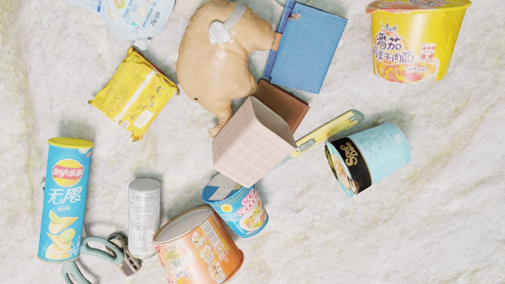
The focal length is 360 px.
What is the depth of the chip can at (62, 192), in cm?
63.4
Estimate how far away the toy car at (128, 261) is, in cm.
72.2
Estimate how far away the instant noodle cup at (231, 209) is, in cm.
66.4
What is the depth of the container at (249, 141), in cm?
58.7
